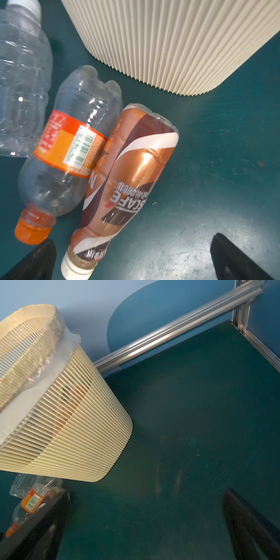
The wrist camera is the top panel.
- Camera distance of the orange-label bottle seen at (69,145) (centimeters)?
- The camera is separated from the orange-label bottle seen at (69,145) by 12.7cm.
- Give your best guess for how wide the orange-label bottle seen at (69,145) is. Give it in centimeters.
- The breadth of the orange-label bottle seen at (69,145) is about 4.7cm.
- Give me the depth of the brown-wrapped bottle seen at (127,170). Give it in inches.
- The estimated depth of the brown-wrapped bottle seen at (127,170) from the camera is 4.7in.
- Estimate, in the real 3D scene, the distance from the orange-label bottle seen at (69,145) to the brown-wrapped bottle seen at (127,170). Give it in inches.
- Taking depth into account, the orange-label bottle seen at (69,145) and the brown-wrapped bottle seen at (127,170) are 2.0in apart.
